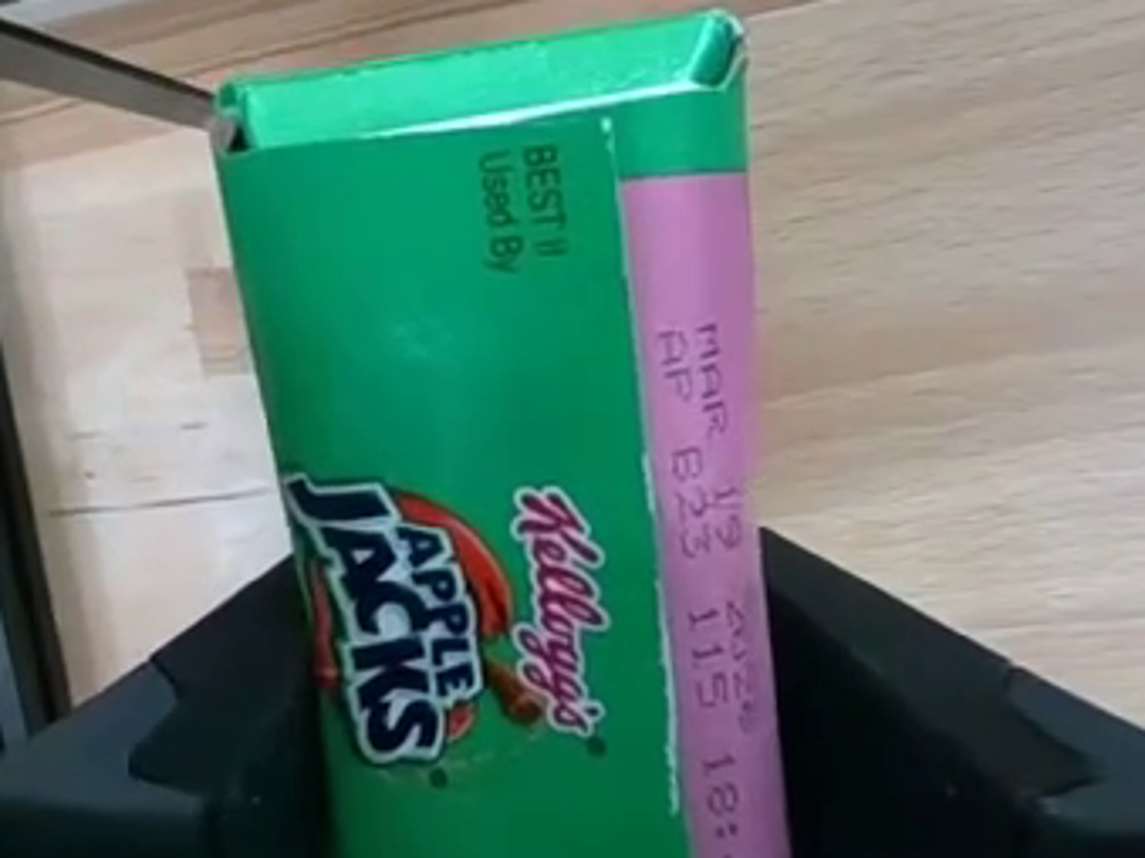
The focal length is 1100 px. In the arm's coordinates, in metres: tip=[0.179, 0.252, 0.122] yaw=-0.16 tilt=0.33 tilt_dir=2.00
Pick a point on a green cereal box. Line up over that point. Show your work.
Green cereal box: at (488, 447)
Going straight down, the gripper lands at: (561, 579)
Gap right in the picture ~ -0.001 m
Gap up in the picture ~ 0.018 m
Picture right, in the arm's axes = (cos(yaw), sin(yaw)) = (cos(-0.16), sin(-0.16)) = (0.987, -0.159)
Picture up, in the arm's axes = (-sin(yaw), cos(yaw)) = (0.159, 0.987)
Move = gap right * picture right + gap up * picture up = -0.001 * (0.987, -0.159) + 0.018 * (0.159, 0.987) = (0.002, 0.018) m
Target = tip + move = (0.179, 0.252) + (0.002, 0.018) = (0.181, 0.270) m
Distance to move = sqrt(0.002**2 + 0.018**2) = 0.018 m
Lined up before the move (within 0.02 m)? 0.018 < 0.02, so yes
